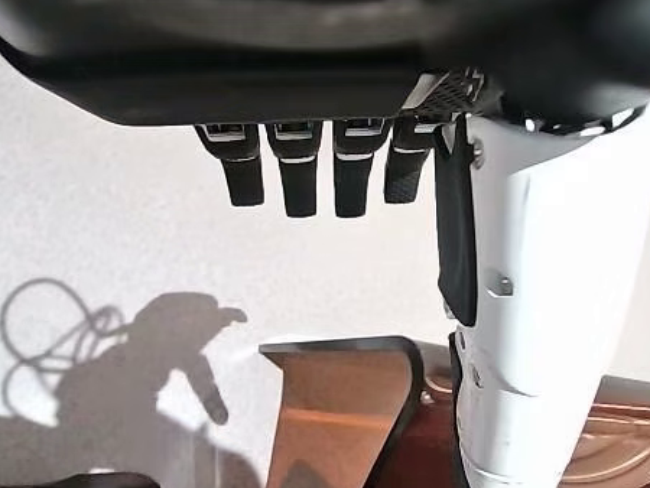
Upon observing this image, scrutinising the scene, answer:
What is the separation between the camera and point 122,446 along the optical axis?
19.17 inches

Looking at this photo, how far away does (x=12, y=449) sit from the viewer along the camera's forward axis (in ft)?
1.472

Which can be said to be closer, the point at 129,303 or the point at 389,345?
the point at 389,345

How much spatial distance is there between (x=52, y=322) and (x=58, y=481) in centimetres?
15.8

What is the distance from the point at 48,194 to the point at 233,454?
370mm

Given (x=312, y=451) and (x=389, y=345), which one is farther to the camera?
(x=312, y=451)

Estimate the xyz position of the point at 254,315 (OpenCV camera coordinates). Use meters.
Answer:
(-0.091, 0.093, 0.602)

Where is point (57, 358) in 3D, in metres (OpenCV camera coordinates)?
(-0.282, 0.121, 0.491)

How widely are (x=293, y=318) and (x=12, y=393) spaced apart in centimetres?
31.7

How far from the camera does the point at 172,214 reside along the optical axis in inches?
23.77

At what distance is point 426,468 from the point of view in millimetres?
259

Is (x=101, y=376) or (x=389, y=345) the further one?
(x=101, y=376)

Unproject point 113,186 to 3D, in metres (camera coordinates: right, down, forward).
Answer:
(-0.264, -0.071, 0.582)

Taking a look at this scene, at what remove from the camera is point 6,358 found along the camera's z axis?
0.473 metres

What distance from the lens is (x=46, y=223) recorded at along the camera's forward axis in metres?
0.534

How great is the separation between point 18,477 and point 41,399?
71 mm

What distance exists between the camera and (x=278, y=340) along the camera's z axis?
1.975ft

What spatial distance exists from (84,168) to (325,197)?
33.2cm

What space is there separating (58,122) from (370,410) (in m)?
0.539

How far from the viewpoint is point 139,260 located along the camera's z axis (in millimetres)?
564

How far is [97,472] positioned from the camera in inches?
18.49
